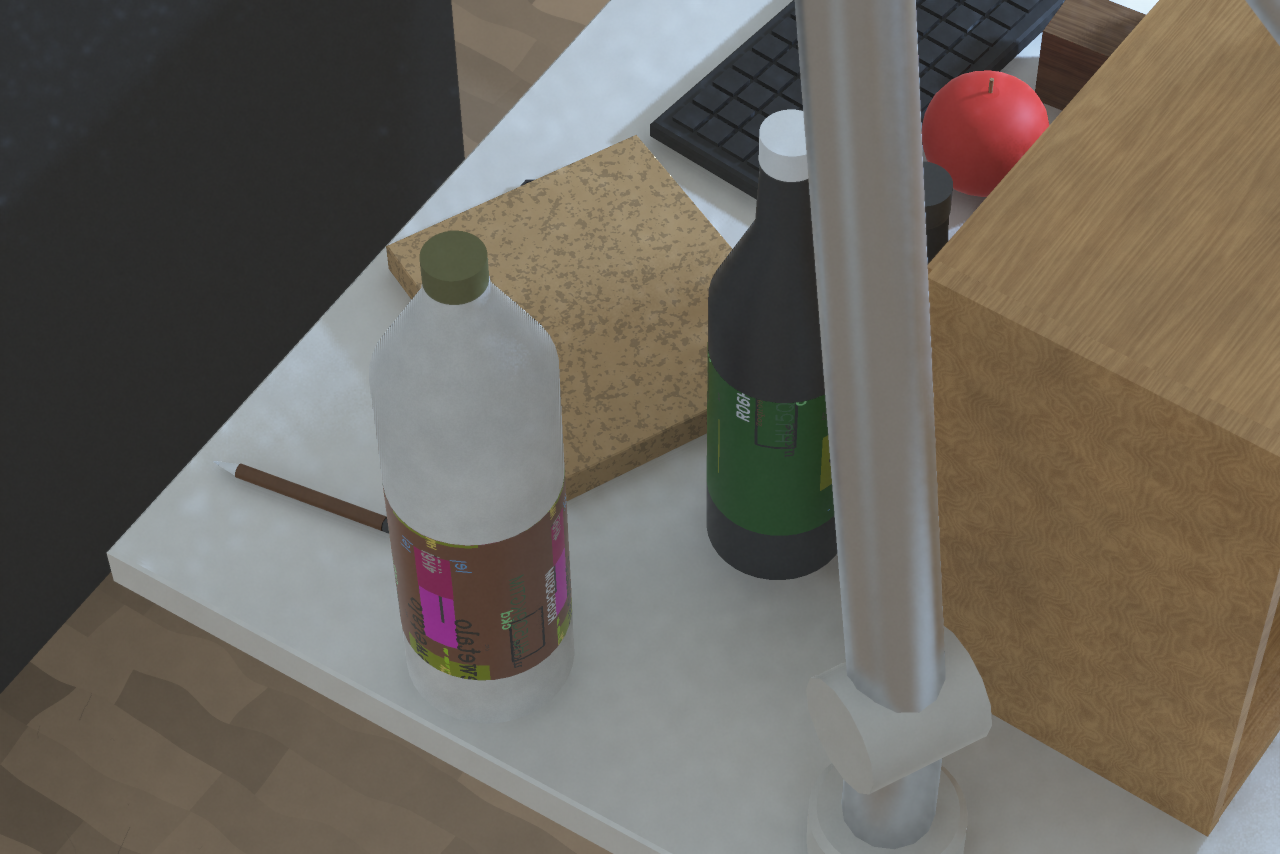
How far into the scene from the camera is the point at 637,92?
180.2cm

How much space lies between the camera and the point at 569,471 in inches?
62.77

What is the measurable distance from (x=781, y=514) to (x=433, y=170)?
109.9 cm

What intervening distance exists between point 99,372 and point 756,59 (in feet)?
2.18

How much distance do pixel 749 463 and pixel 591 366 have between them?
17.0cm

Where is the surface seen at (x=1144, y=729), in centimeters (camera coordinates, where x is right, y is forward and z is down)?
(24.6, 144.4, 14.8)

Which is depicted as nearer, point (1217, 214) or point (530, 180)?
point (1217, 214)

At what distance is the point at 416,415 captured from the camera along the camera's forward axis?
4.389 ft

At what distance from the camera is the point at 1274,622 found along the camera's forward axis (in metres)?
1.54

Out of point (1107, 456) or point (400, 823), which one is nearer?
point (1107, 456)

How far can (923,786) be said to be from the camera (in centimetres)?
139.4

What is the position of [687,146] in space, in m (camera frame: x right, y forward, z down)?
(0.028, 1.756, -0.166)

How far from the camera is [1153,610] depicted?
1373mm

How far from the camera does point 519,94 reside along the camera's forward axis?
2693 mm

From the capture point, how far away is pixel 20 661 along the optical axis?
230.1cm

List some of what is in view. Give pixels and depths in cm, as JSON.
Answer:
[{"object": "pen", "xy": [307, 495], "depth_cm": 160.4}]

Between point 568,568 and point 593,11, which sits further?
point 593,11

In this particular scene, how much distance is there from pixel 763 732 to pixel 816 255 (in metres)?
0.40
